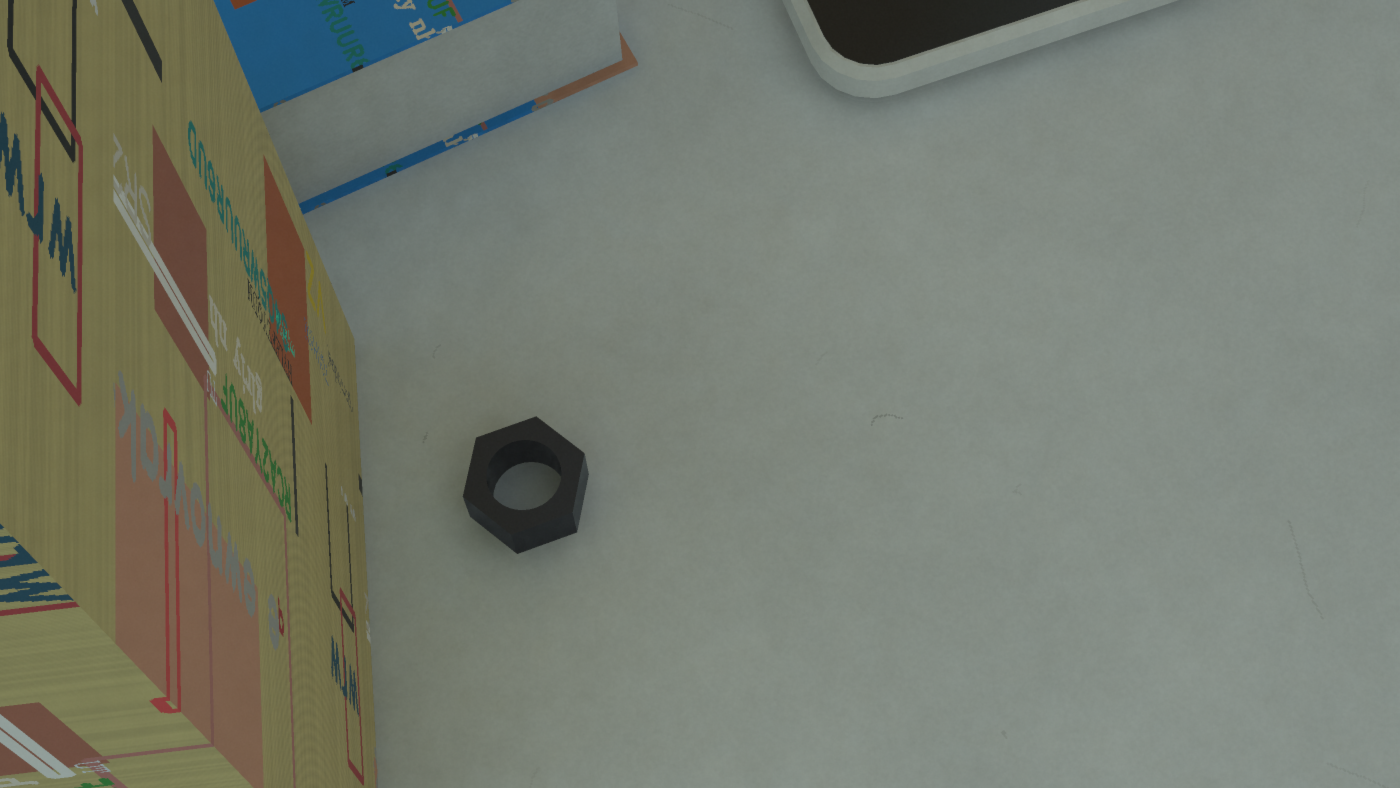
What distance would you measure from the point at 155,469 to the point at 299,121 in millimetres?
134

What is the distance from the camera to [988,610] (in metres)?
0.298

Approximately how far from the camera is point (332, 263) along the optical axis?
0.323 metres

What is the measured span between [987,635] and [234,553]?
12.3cm

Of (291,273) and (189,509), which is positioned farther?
(291,273)

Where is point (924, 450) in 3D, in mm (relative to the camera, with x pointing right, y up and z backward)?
(33, -8, -308)

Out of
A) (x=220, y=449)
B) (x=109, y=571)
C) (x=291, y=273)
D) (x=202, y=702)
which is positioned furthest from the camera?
(x=291, y=273)

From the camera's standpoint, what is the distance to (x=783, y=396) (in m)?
0.312

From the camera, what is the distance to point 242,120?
9.64 inches

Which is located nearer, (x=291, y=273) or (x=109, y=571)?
(x=109, y=571)

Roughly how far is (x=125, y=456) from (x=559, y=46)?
0.164 metres

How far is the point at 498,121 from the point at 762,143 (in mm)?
42

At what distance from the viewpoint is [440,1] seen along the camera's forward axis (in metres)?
0.305

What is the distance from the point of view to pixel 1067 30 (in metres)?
0.333

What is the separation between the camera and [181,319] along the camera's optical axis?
0.657 ft

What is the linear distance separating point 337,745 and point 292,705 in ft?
0.091

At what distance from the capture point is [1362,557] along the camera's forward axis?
299mm

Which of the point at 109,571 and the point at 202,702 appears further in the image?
the point at 202,702

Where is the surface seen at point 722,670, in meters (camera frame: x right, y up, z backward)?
(0.003, -0.039, -0.295)

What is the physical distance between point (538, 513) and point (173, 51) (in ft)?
0.343

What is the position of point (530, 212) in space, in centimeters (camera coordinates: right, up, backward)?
(-2.7, 2.8, -32.6)

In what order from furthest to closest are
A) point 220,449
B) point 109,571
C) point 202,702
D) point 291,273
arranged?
point 291,273 > point 220,449 > point 202,702 > point 109,571

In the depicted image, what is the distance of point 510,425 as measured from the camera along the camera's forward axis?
302 millimetres
